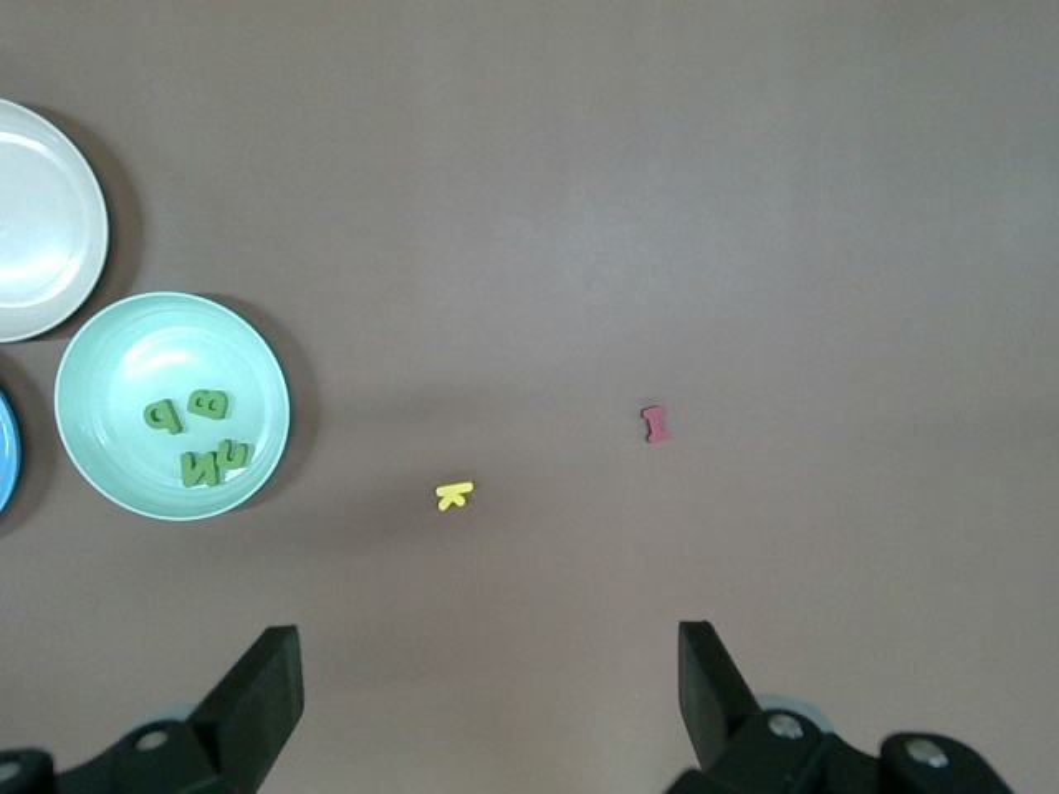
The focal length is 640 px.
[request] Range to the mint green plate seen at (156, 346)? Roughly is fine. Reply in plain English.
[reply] From the lens, the mint green plate seen at (156, 346) is about 0.56 m away.
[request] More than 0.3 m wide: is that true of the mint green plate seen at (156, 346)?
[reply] no
